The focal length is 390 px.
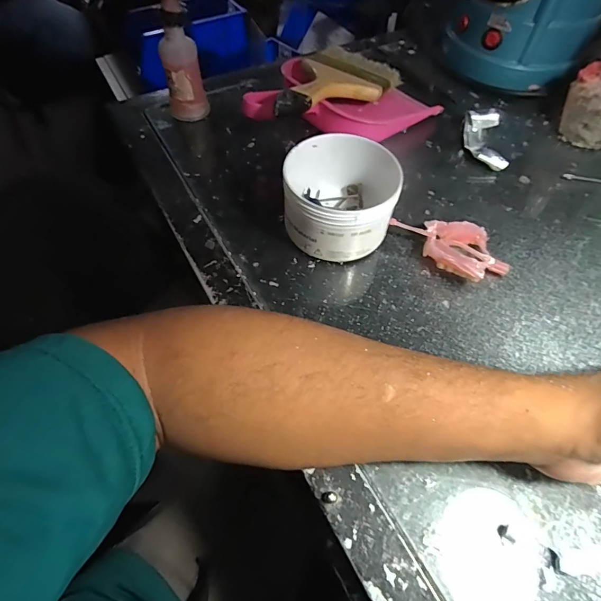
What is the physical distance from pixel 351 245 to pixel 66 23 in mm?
1225

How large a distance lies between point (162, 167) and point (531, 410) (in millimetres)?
370

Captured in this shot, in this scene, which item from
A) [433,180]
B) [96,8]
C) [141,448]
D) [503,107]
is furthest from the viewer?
[96,8]

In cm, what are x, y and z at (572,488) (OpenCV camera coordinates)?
(16.7, 11.5, 23.9)

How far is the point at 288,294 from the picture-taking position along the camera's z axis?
0.313m

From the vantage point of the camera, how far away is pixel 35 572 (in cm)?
14.8

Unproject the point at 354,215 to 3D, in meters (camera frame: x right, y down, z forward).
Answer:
(0.040, -0.062, 0.285)

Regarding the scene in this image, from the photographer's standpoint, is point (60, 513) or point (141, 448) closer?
point (60, 513)

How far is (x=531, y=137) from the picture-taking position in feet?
1.443

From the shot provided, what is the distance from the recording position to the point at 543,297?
31.7 cm

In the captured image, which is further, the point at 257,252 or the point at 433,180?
the point at 433,180

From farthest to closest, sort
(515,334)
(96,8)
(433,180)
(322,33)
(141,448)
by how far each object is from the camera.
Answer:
(96,8), (322,33), (433,180), (515,334), (141,448)

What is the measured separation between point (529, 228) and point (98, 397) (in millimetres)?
371

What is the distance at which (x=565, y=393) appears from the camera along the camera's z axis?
0.201m

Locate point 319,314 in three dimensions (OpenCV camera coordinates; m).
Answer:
(0.015, 0.011, 0.304)

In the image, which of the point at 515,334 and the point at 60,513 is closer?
the point at 60,513

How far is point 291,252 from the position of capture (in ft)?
1.097

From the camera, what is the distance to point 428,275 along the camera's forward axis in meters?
0.326

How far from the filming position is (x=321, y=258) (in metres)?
0.324

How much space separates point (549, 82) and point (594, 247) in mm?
246

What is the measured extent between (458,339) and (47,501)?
265mm

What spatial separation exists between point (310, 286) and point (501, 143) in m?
0.289

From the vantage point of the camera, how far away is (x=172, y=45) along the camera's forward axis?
377mm
